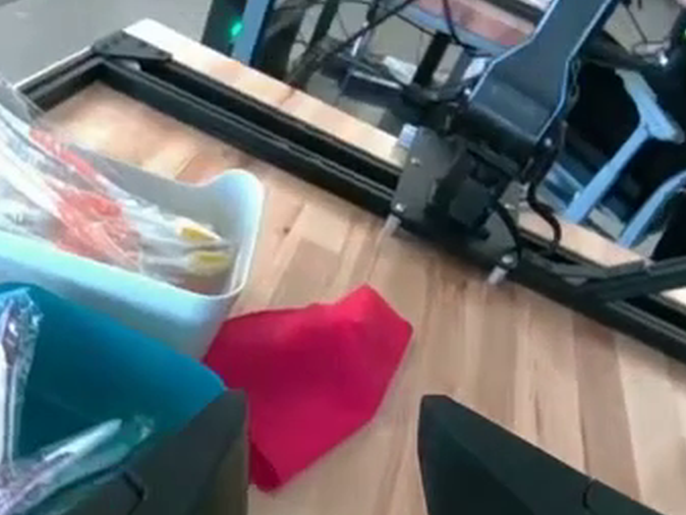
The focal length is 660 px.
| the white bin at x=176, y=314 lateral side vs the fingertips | Left. |
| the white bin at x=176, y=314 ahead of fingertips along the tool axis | 22.5 cm. |
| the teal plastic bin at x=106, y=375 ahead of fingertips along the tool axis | 21.1 cm. |
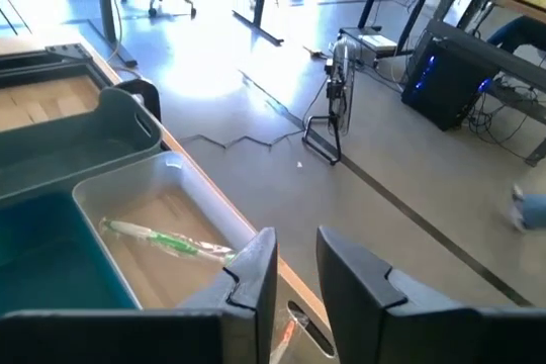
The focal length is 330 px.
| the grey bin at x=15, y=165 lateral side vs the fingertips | Left. |
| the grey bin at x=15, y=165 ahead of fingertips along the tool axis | 29.3 cm. |
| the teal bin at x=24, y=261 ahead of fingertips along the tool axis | 18.9 cm. |
